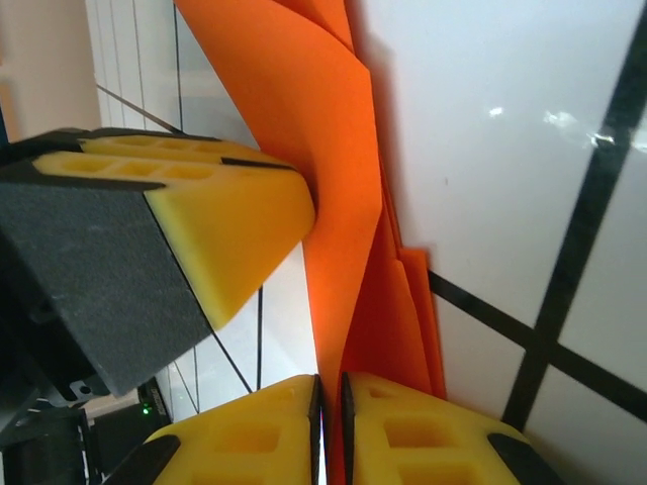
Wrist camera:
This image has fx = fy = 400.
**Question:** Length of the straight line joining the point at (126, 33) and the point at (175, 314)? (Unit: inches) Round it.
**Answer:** roughly 11 inches

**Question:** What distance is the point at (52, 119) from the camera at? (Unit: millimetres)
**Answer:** roughly 533 millimetres

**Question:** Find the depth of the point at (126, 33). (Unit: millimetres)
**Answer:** roughly 292 millimetres

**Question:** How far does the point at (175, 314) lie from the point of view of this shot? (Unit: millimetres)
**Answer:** roughly 90 millimetres

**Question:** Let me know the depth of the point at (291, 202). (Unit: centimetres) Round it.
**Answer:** roughly 10 centimetres

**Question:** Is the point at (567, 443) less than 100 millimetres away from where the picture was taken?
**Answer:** yes

